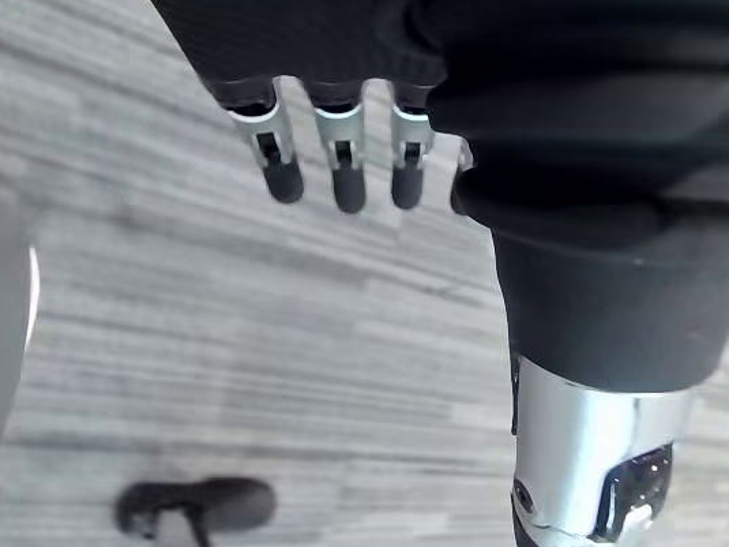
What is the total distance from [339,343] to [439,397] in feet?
0.654

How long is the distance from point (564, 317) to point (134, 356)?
1.676 feet

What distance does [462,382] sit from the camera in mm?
669

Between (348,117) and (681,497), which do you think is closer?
(348,117)

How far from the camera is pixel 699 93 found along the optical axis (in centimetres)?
4.3

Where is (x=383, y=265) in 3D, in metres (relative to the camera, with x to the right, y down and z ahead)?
(0.028, -0.012, 0.602)

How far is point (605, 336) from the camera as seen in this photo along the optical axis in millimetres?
64

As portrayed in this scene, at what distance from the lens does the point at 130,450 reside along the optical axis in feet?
1.545

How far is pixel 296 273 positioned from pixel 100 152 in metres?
0.253

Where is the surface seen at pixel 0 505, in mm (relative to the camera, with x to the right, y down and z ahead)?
(-373, 238, 421)

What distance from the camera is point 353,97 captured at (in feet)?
0.477

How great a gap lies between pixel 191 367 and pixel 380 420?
27.7cm

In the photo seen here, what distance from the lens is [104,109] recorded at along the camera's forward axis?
459 millimetres

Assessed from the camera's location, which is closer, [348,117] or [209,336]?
[348,117]

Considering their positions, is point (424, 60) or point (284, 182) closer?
point (424, 60)

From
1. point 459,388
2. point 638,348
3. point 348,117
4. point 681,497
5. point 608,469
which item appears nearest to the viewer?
point 638,348

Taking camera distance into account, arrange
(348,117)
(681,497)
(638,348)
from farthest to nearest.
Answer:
(681,497), (348,117), (638,348)

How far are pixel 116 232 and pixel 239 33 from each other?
45.8 centimetres

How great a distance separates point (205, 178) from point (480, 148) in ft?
1.626

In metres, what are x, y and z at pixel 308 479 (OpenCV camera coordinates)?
(-0.077, 0.282, 0.558)

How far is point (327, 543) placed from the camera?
0.571 metres

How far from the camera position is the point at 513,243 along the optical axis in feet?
0.209

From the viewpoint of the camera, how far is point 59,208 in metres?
0.443
